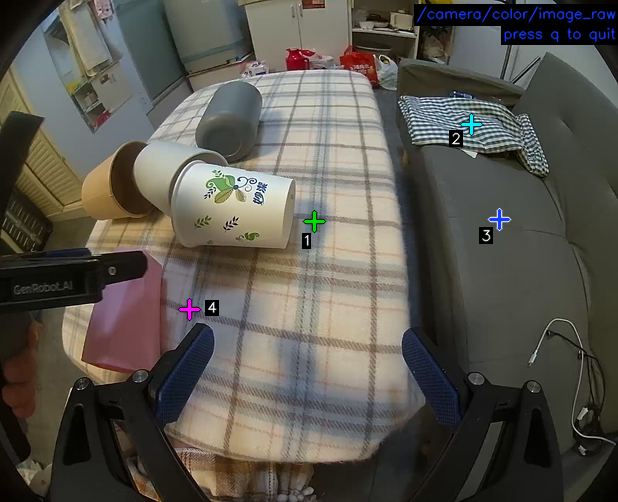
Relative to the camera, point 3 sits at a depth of 41 cm.
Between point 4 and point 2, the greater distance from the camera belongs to point 2.
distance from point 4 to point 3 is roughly 59 cm
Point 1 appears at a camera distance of 20 cm.
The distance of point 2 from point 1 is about 70 cm.
